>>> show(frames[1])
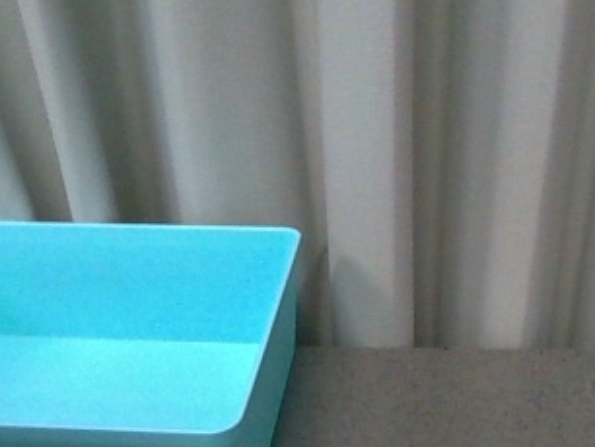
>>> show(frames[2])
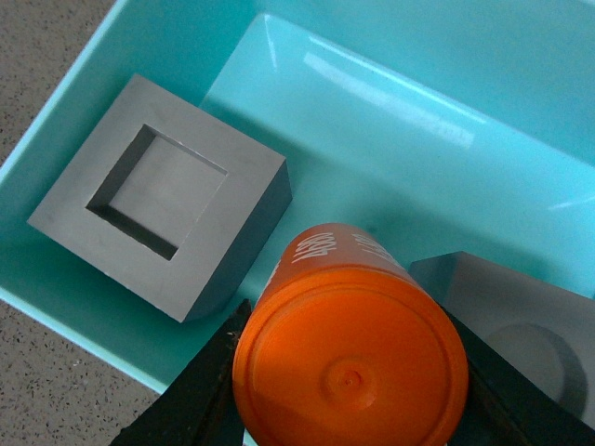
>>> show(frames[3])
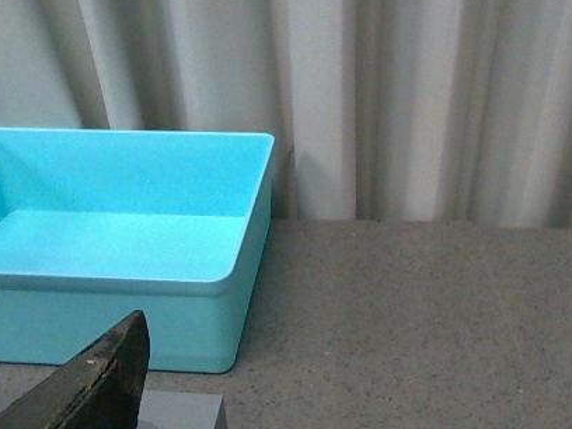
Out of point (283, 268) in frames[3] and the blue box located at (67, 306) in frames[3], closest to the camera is the blue box located at (67, 306) in frames[3].
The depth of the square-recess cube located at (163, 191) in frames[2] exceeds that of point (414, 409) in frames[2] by 11.7cm.
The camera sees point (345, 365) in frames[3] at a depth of 44.0cm.
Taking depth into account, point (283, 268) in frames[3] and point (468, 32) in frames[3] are 28.8cm apart.
